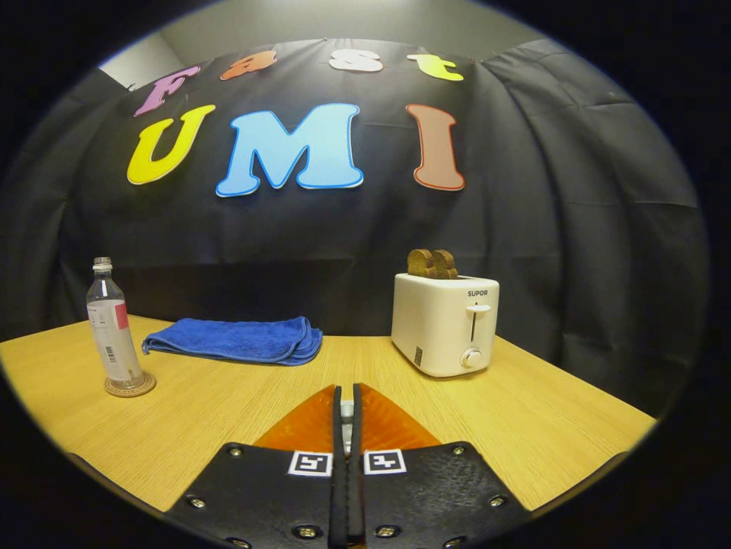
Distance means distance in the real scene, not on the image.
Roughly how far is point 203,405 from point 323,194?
0.499m

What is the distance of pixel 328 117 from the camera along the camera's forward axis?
1.649ft

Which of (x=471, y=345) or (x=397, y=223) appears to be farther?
(x=397, y=223)

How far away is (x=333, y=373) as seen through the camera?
35.2 cm

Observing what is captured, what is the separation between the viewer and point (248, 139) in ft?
1.564

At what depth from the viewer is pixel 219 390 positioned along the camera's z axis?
257 mm

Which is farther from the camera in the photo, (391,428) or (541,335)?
(541,335)

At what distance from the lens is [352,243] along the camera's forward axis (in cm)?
52.3

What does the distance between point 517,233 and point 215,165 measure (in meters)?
0.794

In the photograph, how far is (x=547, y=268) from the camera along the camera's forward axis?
486 millimetres

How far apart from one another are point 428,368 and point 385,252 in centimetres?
30.1

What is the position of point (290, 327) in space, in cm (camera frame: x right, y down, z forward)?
(-15.9, 12.9, 49.1)

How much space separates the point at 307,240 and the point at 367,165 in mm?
244

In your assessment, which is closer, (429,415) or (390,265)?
(429,415)

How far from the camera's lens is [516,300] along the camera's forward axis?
0.535m

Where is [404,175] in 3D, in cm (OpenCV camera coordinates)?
(9.7, -26.6, 53.3)

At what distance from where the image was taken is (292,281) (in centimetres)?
51.7

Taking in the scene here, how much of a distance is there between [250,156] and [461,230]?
21.96 inches

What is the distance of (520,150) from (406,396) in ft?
2.475

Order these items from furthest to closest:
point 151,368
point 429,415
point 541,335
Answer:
point 541,335, point 151,368, point 429,415

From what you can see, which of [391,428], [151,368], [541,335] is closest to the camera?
[391,428]

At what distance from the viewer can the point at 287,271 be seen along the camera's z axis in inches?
20.18

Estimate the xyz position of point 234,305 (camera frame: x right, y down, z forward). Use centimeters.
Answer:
(-30.9, 8.2, 50.9)
